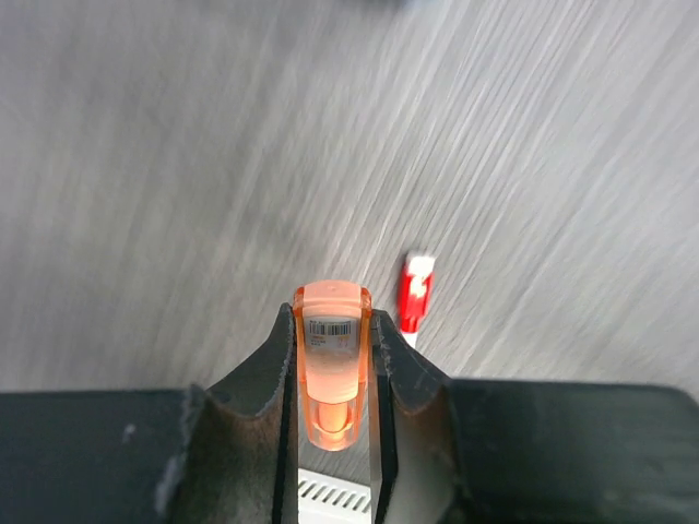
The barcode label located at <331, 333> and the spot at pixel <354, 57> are 4.6 inches apart.
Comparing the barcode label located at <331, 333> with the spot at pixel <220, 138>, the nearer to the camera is the barcode label located at <331, 333>.
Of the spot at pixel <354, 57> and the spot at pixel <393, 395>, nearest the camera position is the spot at pixel <393, 395>.
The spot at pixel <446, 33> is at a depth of 7.1 inches.
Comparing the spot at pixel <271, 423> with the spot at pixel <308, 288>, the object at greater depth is the spot at pixel <308, 288>.
